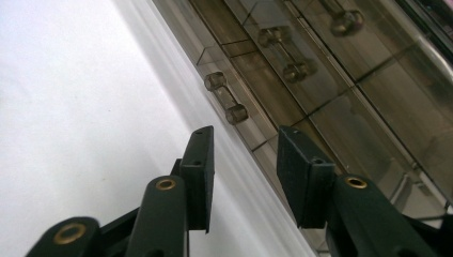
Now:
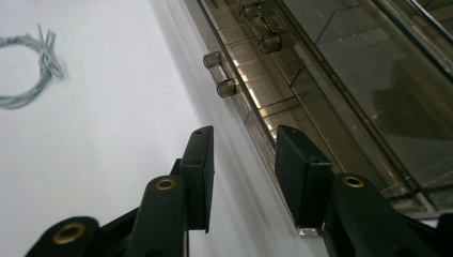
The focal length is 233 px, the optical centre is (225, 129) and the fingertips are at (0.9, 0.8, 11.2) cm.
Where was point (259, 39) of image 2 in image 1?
[284, 68]
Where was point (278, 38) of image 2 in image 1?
[303, 68]
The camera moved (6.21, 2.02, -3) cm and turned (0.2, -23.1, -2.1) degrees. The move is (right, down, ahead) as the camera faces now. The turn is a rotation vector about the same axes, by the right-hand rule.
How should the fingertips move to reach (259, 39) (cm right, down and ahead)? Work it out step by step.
Same point in image 1: (284, 68)
Lens distortion: small
Corrected for the turn = (284, 68) rotated by (-0.2, 23.1, 2.1) degrees = (405, 60)
Parallax in x = 405 - 259 = 146 px
Pixels from centre = 405 - 225 = 180 px
Depth = (focal length × move right - pixels from centre × move ahead) / parallax = (233 × 6.21 - 180 × (-3)) / 146 = (1446.93 - (-540)) / 146 = 1986.93 / 146 = 13.6 cm
Right of the camera = (x - centre x) × depth / focal length = (259 - 225) × 13.6 / 233 = 2.0 cm
Down from the camera = (y - centre y) × depth / focal length = (39 - 129) × 13.6 / 233 = -5.3 cm
From the fingertips = (right, down, depth) - fingertips = (2.0, -5.3, 13.6) - (0.9, 0.8, 11.2) = (1.1, -6.1, 2.4) cm
Between the fingers? no
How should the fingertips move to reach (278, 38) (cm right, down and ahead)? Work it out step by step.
Same point in image 1: (303, 68)
Lens distortion: small
Corrected for the turn = (303, 68) rotated by (-0.2, 23.1, 2.1) degrees = (435, 58)
Parallax in x = 435 - 278 = 157 px
Pixels from centre = 435 - 225 = 210 px
Depth = (focal length × move right - pixels from centre × move ahead) / parallax = (233 × 6.21 - 210 × (-3)) / 157 = (1446.93 - (-630)) / 157 = 2076.93 / 157 = 13.2 cm
Right of the camera = (x - centre x) × depth / focal length = (278 - 225) × 13.2 / 233 = 3.0 cm
Down from the camera = (y - centre y) × depth / focal length = (38 - 129) × 13.2 / 233 = -5.2 cm
From the fingertips = (right, down, depth) - fingertips = (3.0, -5.2, 13.2) - (0.9, 0.8, 11.2) = (2.1, -6.0, 2.0) cm
Between the fingers? no
